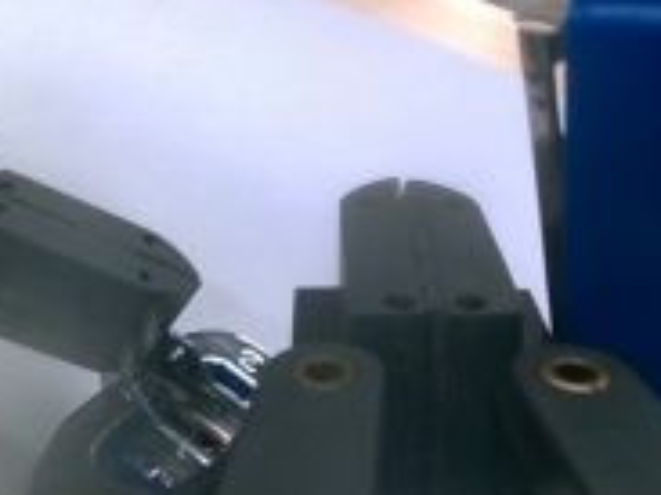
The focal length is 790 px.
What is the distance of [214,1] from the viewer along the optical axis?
1.106ft

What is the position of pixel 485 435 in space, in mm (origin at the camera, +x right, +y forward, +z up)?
(15, 78, -18)

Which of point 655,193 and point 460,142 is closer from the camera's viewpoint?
point 655,193

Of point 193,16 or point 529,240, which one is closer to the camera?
point 529,240

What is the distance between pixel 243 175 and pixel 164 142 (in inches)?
1.23

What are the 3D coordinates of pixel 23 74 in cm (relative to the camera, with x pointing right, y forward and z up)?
(-11.1, 28.1, 6.3)

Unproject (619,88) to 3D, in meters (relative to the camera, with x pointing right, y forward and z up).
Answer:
(0.025, 0.068, 0.014)

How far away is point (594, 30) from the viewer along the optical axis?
0.067m

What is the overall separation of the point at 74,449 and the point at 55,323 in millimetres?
28

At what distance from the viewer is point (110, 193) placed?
236 millimetres

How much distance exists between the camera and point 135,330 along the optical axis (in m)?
0.141

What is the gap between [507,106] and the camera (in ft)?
0.949

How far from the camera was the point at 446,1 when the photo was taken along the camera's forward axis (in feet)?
1.336

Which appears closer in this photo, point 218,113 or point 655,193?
point 655,193

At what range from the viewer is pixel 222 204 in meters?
0.236

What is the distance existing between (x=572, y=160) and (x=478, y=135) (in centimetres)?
20.8

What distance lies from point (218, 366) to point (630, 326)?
0.352 ft

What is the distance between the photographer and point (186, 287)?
0.469 feet

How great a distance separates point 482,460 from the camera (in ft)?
0.258

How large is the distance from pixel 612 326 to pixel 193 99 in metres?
0.225

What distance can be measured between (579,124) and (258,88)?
0.227m

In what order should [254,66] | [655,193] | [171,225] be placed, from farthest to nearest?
1. [254,66]
2. [171,225]
3. [655,193]

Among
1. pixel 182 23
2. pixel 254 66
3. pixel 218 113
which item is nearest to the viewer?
pixel 218 113
